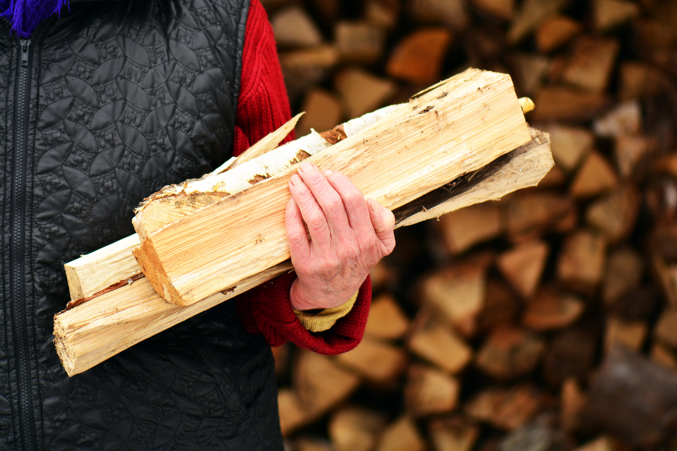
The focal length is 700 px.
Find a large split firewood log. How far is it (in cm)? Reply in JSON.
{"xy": [153, 316], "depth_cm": 55.5}
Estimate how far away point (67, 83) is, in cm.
57.3
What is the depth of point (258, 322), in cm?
65.5
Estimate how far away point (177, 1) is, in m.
0.60
